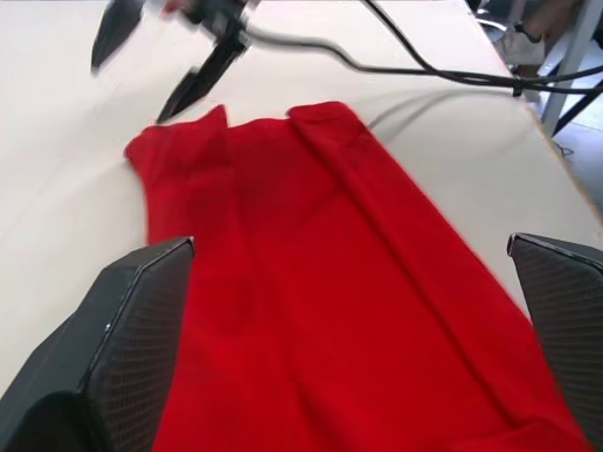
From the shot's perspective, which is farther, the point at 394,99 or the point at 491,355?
the point at 394,99

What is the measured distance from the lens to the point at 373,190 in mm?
313

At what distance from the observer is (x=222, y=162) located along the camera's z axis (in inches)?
13.67

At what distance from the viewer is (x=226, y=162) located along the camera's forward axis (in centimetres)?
34.7

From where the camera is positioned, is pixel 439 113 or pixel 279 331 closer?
pixel 279 331

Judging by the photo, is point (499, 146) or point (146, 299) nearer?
point (146, 299)

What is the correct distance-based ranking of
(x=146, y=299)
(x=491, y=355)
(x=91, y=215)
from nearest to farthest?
(x=146, y=299) < (x=491, y=355) < (x=91, y=215)

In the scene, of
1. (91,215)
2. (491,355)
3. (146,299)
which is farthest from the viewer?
(91,215)

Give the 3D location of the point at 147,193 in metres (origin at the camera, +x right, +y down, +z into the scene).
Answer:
(-0.111, -0.024, 0.332)

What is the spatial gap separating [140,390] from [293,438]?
146 mm

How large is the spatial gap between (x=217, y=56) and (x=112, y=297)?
27.6 centimetres

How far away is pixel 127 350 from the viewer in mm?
65

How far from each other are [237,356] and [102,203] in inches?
6.68

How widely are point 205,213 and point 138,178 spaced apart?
0.244 ft

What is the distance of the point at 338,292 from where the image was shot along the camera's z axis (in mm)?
253

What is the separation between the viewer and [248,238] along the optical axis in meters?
0.289

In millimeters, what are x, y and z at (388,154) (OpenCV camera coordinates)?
(66, -54, 345)

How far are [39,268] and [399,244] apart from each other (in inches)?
8.79

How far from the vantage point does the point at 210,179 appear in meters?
0.335

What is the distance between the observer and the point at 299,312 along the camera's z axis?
0.804 ft

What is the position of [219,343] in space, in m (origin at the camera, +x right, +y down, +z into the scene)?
(-0.041, 0.059, 0.233)

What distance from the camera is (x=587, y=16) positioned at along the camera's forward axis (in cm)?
90.9

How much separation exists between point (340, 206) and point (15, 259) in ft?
0.698
